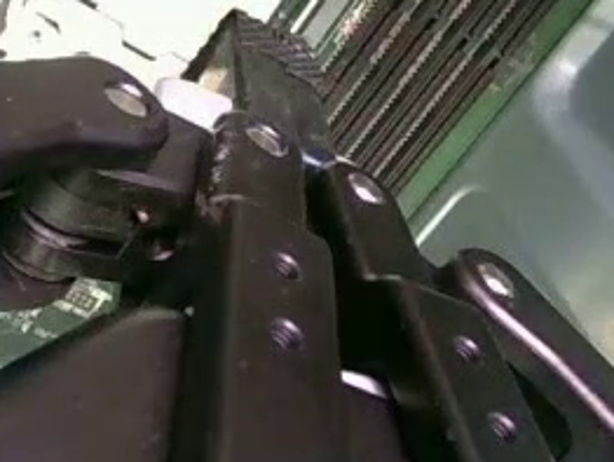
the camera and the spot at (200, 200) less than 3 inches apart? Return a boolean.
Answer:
False
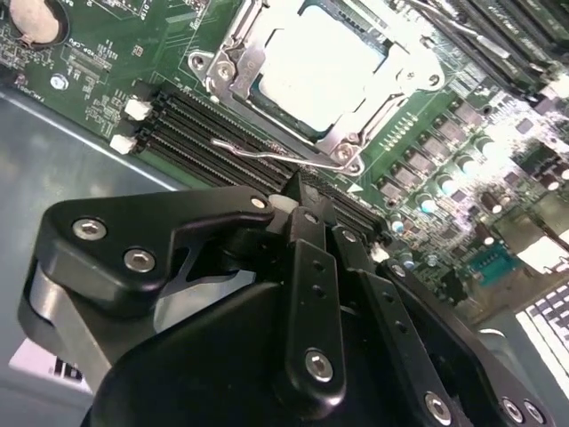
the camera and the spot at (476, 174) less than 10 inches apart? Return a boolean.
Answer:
True
